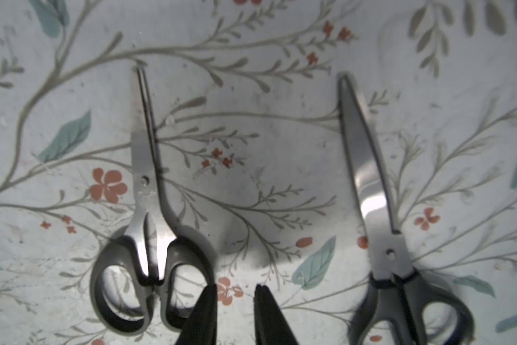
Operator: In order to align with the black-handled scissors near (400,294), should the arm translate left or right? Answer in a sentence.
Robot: In this image, the black-handled scissors near (400,294) sit on the gripper's right.
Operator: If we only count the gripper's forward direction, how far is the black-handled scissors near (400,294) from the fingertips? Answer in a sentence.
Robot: The forward offset of the black-handled scissors near (400,294) from the gripper's fingertips along the gripper's axis is 0.01 m.
